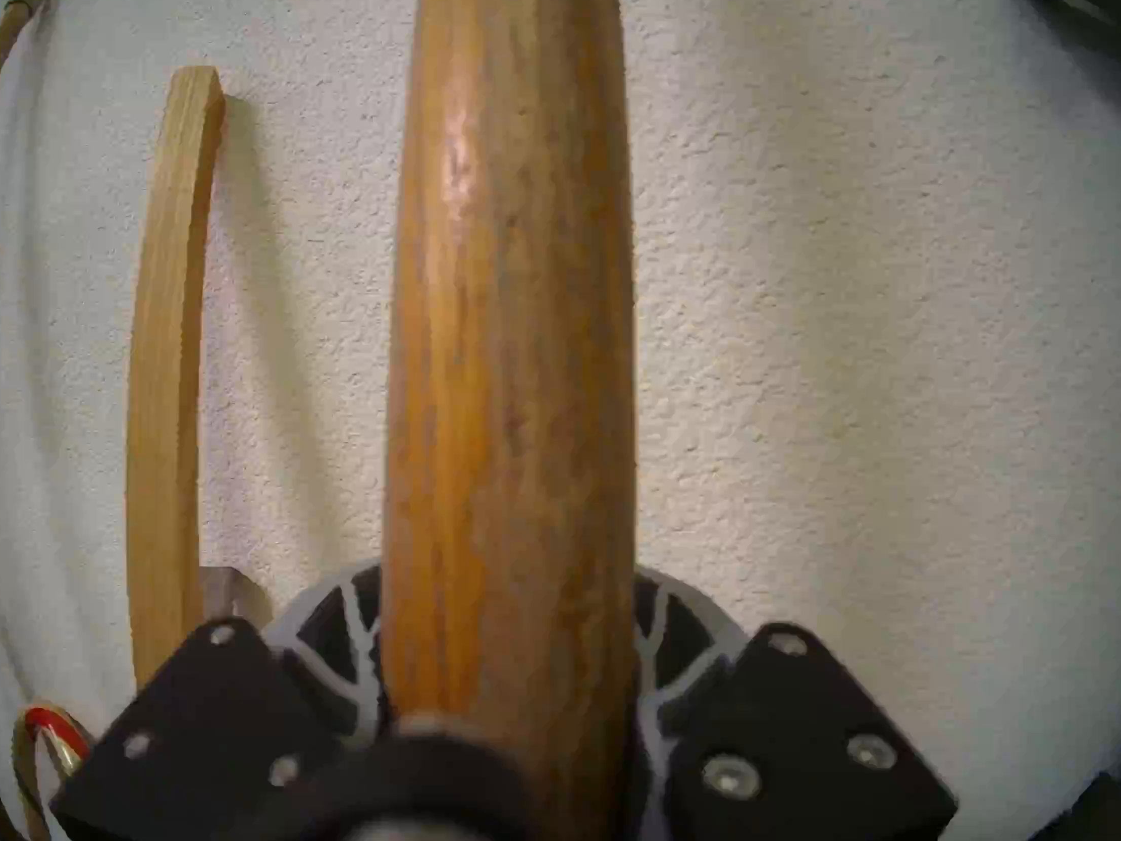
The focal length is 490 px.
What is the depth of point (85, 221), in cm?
24.0
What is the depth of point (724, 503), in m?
0.158
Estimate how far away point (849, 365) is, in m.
0.145
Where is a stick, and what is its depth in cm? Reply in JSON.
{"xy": [512, 391], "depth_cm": 6.2}
